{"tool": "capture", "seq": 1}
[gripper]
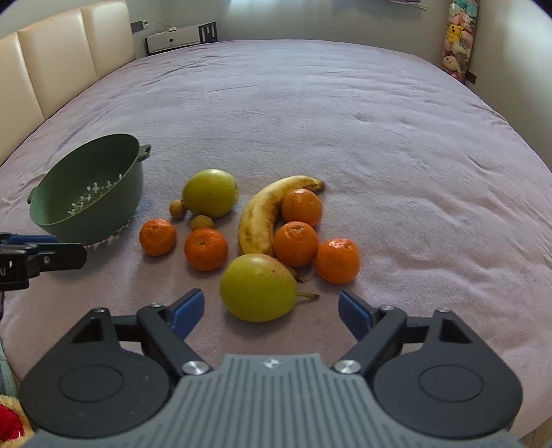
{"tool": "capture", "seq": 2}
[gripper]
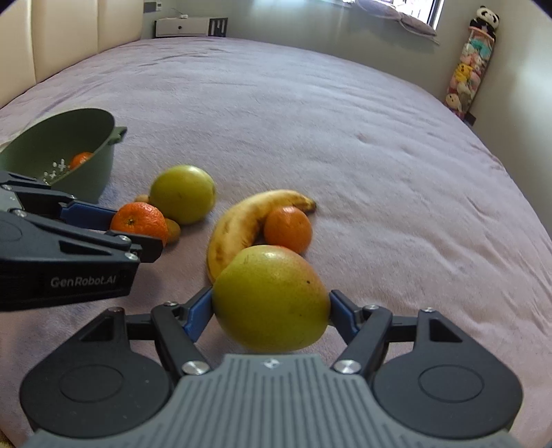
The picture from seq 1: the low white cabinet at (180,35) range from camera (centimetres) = 147.5
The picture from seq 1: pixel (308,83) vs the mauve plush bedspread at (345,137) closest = mauve plush bedspread at (345,137)
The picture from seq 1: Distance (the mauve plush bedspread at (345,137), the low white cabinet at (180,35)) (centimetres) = 191.3
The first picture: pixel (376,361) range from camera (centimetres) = 6.3
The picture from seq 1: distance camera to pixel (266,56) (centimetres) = 91.1
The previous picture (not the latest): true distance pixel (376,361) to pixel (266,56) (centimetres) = 115.5
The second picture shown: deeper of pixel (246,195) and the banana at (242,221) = pixel (246,195)
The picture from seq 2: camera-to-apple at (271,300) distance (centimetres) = 11.3
